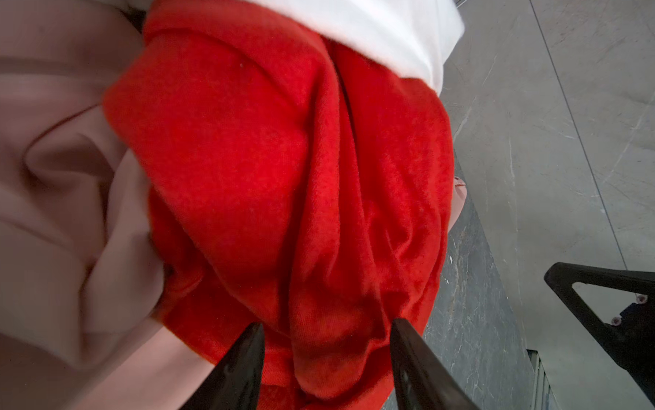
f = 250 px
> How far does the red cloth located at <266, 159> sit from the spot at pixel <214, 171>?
About 0.015 m.
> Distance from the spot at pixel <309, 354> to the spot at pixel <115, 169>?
About 0.094 m apart.
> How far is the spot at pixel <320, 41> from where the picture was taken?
Its depth is about 0.085 m.
